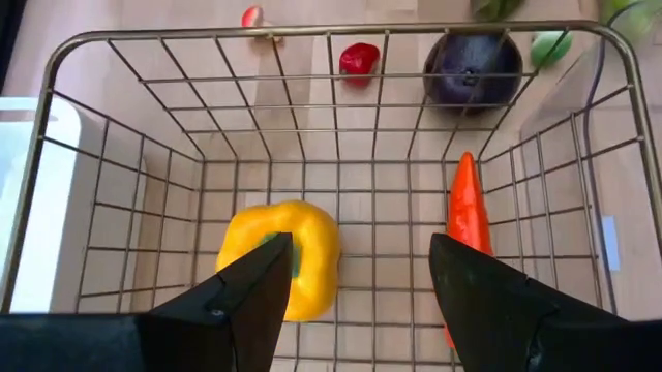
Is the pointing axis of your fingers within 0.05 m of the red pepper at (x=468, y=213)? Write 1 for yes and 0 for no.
0
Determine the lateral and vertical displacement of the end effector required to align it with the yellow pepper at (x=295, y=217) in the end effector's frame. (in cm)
left 3.3 cm, then down 2.8 cm
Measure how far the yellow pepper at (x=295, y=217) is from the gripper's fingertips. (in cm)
9.5 cm
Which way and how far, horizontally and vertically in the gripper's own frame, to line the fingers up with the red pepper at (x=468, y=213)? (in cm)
right 8.5 cm, then down 4.2 cm
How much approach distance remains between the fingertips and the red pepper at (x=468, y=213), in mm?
122 mm
